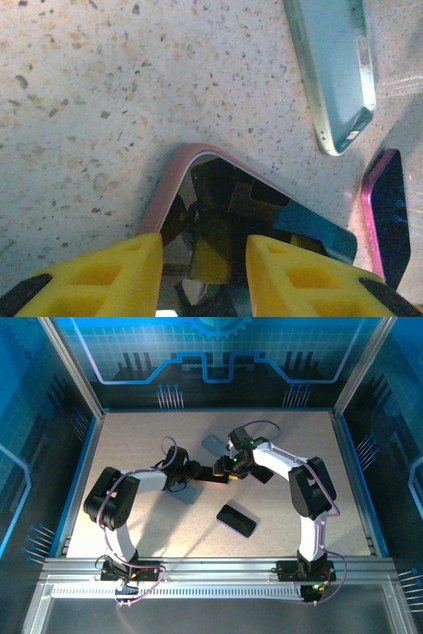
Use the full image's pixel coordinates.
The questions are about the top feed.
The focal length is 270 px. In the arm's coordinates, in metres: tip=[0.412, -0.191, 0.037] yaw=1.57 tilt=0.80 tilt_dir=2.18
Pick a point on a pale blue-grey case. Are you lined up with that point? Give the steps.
Pale blue-grey case: pixel (333, 60)
Spot straight below the gripper: (182, 238)
Gap right in the image ≈ 0.128 m
Gap up in the image ≈ 0.090 m
Image right, in the arm's axes = (cos(yaw), sin(yaw)) = (cos(1.57), sin(1.57)) = (0.001, 1.000)
Image up, in the arm's axes = (-sin(yaw), cos(yaw)) = (-1.000, 0.001)
Move = gap right × image right + gap up × image up = 0.128 × (0.001, 1.000) + 0.090 × (-1.000, 0.001) = (-0.090, 0.128) m
Goal = tip + move = (0.412, -0.191) + (-0.090, 0.128) = (0.322, -0.063) m
Length of the move = √((-0.090)² + 0.128²) = 0.156 m
Lined up (within 0.02 m)? 0.156 ≥ 0.02, so no
